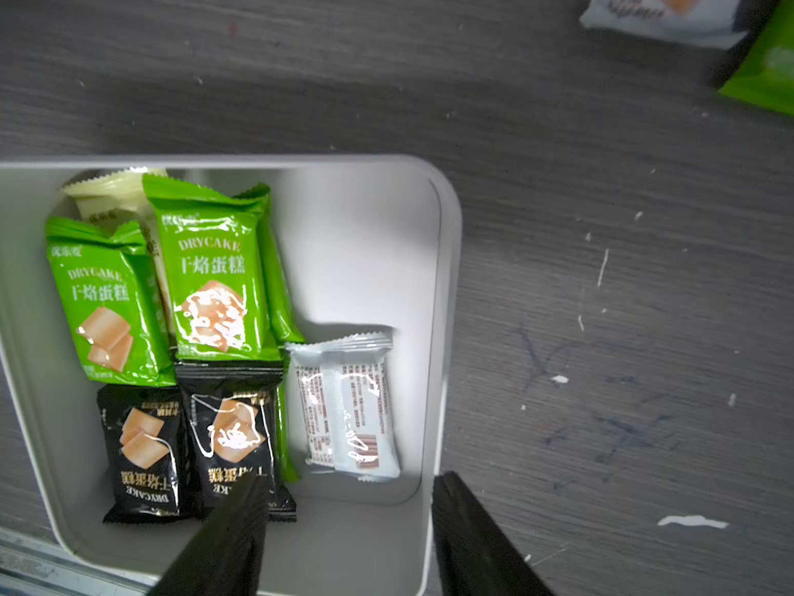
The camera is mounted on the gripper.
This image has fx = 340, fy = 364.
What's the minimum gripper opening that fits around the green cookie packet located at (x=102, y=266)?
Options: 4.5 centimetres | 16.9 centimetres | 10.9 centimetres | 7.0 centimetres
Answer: 4.5 centimetres
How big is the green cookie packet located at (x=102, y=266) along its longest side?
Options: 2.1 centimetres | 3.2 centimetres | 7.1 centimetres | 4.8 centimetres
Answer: 7.1 centimetres
